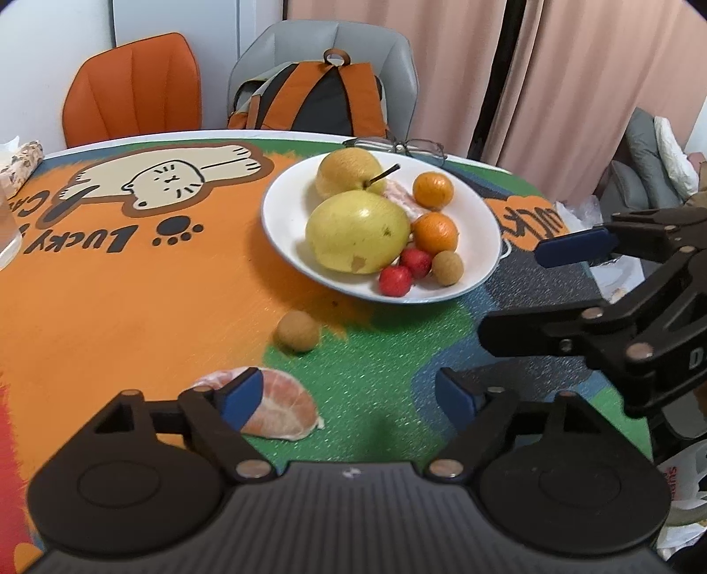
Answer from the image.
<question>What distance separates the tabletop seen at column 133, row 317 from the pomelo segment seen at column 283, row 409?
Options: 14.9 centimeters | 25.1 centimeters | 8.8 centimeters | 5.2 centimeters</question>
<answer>14.9 centimeters</answer>
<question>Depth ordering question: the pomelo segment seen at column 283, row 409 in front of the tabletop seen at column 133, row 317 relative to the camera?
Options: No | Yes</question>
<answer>Yes</answer>
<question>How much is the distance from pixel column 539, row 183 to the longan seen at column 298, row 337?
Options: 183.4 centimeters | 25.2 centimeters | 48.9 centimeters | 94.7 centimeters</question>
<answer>183.4 centimeters</answer>
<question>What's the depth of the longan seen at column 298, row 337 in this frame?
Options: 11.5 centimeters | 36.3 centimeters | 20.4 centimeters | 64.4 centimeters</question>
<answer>20.4 centimeters</answer>
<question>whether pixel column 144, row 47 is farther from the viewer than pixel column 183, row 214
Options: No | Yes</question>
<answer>Yes</answer>
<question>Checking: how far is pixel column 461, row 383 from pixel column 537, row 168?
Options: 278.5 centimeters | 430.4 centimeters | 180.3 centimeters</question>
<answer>180.3 centimeters</answer>
